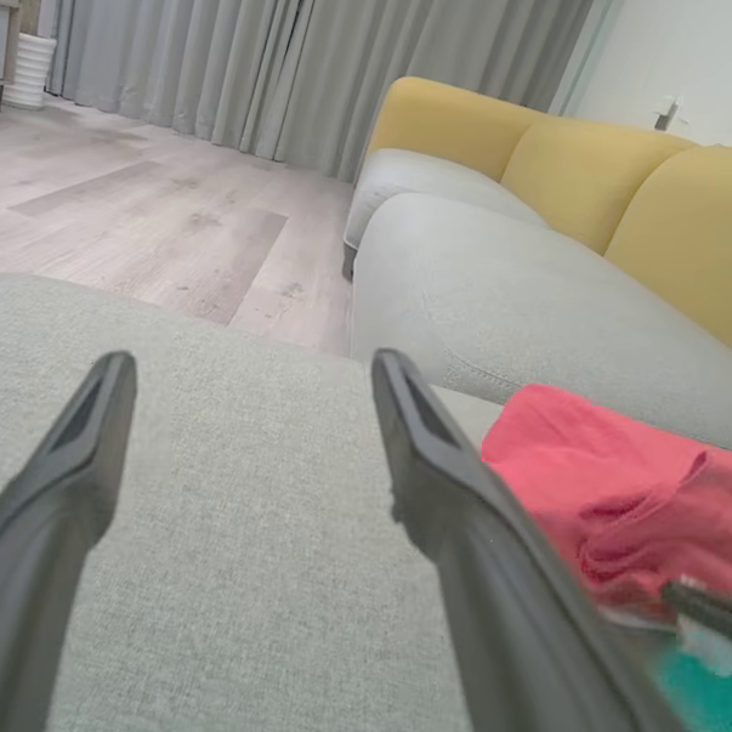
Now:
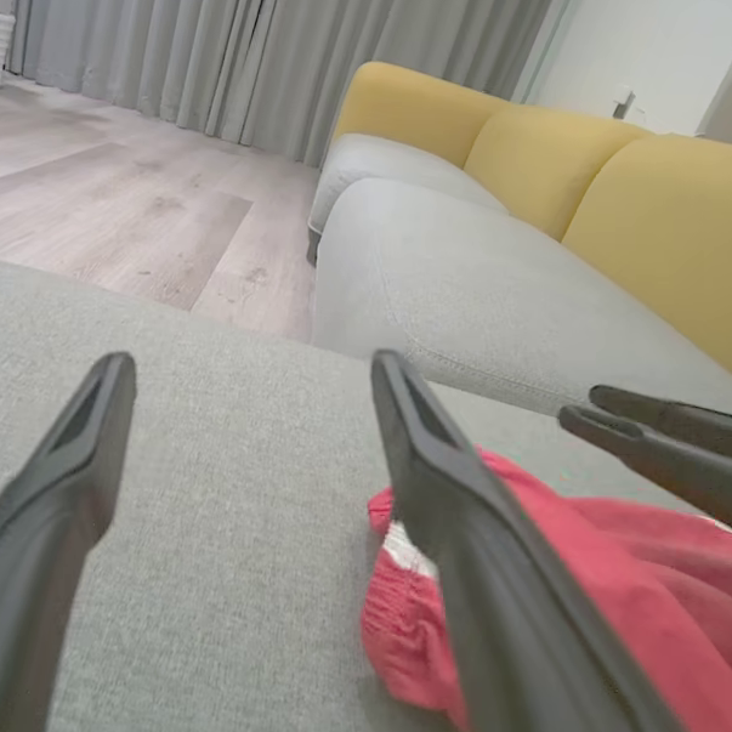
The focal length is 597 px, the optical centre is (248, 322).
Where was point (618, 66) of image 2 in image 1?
[659, 76]
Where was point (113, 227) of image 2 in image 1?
[151, 244]
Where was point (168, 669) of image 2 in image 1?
[238, 674]
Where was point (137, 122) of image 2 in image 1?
[173, 140]
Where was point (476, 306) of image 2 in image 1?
[519, 322]
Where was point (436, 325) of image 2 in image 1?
[479, 342]
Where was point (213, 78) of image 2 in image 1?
[247, 95]
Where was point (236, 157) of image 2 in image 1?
[270, 173]
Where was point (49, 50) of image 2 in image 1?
[88, 71]
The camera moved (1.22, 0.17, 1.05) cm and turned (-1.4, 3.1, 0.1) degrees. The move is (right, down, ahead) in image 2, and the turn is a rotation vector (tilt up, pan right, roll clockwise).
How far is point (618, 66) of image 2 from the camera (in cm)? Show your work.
Same point in image 1: (659, 76)
Lens distortion: too large to triangulate
Estimated depth ≈ 221.3 cm
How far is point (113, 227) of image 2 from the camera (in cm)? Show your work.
Same point in image 1: (151, 244)
Lens distortion: small
Without the rotation = (151, 244) rotated by (1.4, -3.1, -0.1) degrees = (117, 228)
Shift in x = 117 - 113 = 4 px, too small to triangulate
Estimated depth ≈ 166.9 cm
